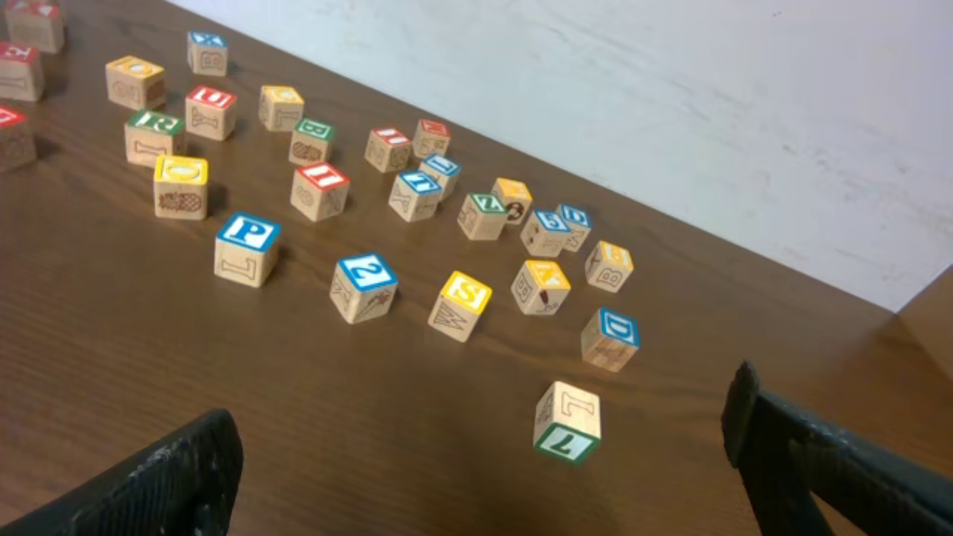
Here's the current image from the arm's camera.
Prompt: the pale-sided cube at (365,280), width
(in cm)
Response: around 5 centimeters

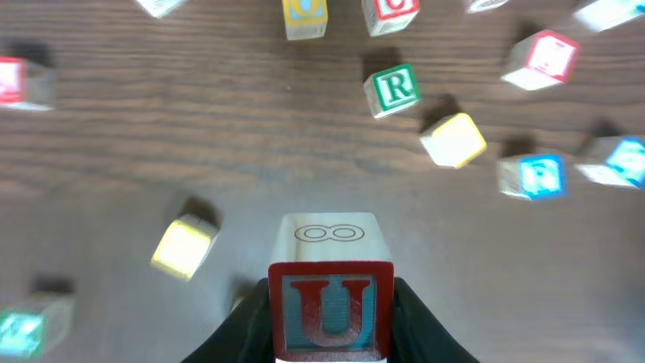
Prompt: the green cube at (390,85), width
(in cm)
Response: around 4 centimeters

